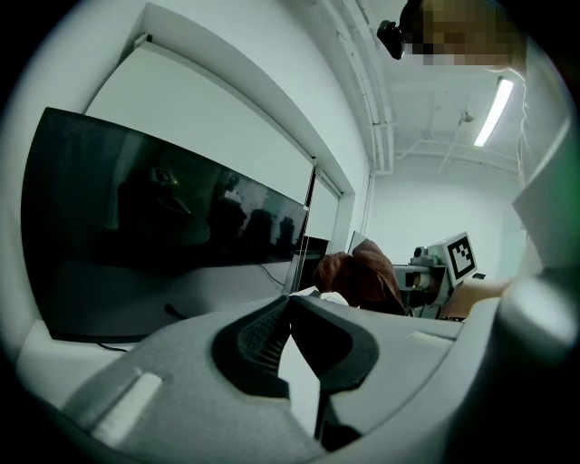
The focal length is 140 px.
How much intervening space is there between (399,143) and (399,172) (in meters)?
0.57

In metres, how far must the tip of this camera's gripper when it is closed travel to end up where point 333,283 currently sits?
0.12

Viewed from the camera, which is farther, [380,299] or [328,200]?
[328,200]

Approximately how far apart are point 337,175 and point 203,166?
132.8cm

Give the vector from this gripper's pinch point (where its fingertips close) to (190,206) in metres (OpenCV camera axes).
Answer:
(-0.168, -0.091, 0.083)

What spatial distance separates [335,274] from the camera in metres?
0.20

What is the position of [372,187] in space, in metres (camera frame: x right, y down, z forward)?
(1.605, -0.832, 2.383)

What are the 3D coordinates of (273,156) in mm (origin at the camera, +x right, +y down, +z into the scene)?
(-96, -425, 735)

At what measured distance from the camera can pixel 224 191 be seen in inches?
9.12

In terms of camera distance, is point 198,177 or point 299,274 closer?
point 198,177

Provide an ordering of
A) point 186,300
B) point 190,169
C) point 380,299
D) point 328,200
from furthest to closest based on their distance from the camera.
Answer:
1. point 328,200
2. point 186,300
3. point 190,169
4. point 380,299

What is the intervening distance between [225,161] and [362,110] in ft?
6.27

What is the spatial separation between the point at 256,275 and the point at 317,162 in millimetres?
1110

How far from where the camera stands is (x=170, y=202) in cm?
16.8

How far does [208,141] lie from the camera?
45.5cm

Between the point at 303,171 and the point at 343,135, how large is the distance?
0.66 metres

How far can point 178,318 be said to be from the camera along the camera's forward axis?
19.7 cm

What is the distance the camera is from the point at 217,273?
0.26m

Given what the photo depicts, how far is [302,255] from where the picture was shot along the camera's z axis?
1.25m

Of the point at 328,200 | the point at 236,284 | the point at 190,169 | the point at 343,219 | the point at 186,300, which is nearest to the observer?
the point at 190,169

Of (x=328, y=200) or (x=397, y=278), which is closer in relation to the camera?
(x=397, y=278)

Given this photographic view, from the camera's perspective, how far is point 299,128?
746 mm

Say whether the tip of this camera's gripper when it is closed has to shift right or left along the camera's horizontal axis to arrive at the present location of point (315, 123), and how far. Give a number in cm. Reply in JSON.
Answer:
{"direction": "right", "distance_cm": 15.6}

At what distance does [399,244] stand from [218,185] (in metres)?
2.72

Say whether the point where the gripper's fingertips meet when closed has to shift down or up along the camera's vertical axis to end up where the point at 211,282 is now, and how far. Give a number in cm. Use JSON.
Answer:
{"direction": "down", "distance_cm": 5.4}

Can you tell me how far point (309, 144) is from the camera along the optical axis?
2.937 ft

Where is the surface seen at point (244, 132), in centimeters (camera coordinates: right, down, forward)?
(-22.1, -47.1, 56.6)
